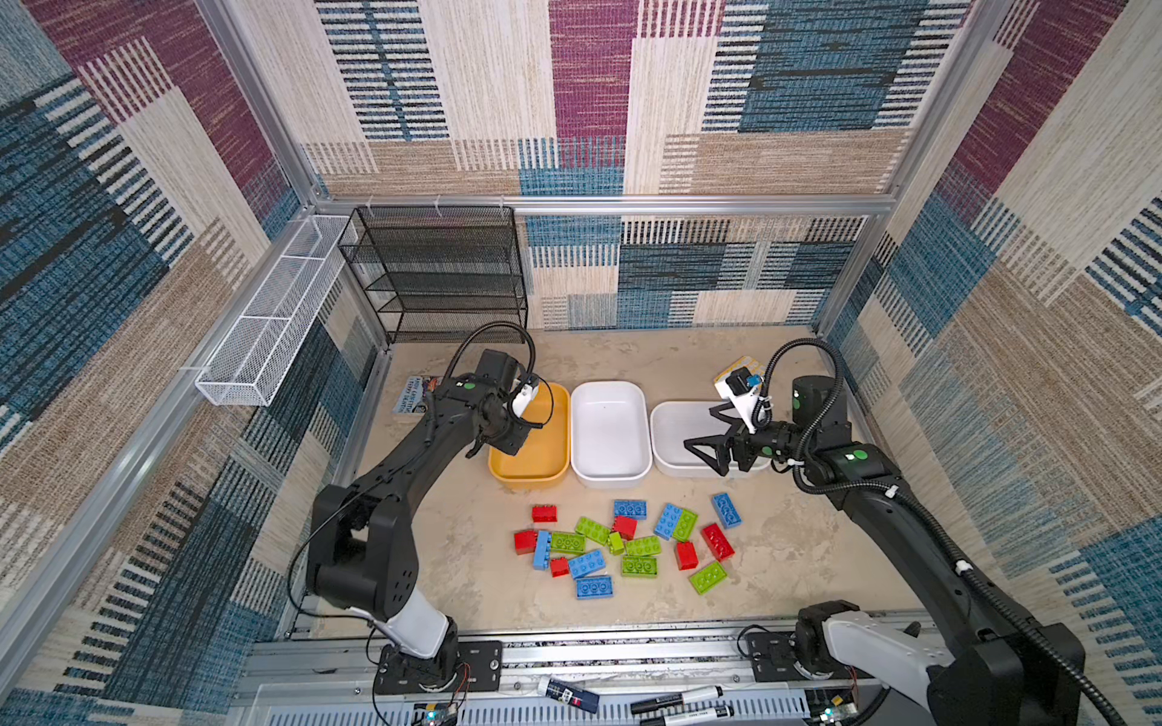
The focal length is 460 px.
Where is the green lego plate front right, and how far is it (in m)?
(710, 576), 0.830 m
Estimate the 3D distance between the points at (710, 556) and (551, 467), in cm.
35.6
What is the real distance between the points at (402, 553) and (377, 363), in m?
0.883
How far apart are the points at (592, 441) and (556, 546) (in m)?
0.248
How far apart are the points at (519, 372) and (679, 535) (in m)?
0.441
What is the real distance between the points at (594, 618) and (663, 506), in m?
0.243
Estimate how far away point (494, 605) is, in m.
0.807
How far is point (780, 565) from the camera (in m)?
0.852
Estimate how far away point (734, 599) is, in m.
0.813
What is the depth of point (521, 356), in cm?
118.7
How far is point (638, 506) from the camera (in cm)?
90.5
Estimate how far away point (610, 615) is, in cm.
79.2
